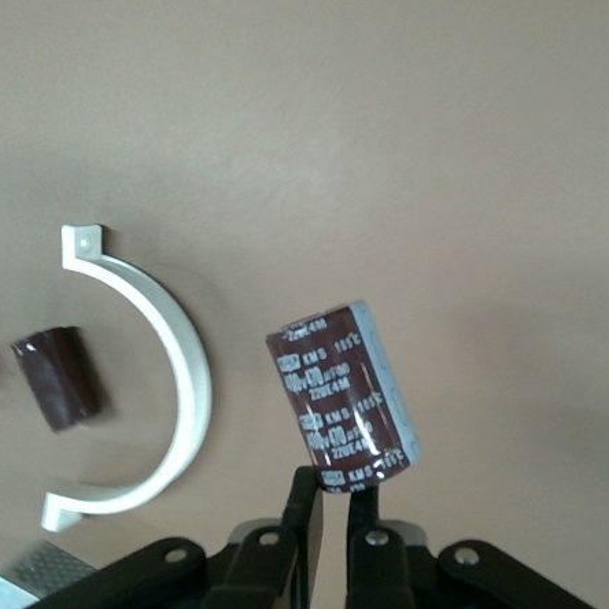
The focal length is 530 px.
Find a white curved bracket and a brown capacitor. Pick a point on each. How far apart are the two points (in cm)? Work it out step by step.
White curved bracket: pixel (77, 501), depth ≈ 33.3 cm
Brown capacitor: pixel (52, 357), depth ≈ 31.9 cm
Offset across the image ≈ 9.2 cm
Depth offset = 33.3 - 31.9 = 1.4 cm
Straight-line distance = sqrt(offset across the image^2 + depth offset^2) = sqrt(9.2^2 + 1.4^2) = 9.3 cm
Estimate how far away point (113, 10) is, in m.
0.297
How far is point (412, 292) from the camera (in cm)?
29.7
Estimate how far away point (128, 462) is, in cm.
34.9
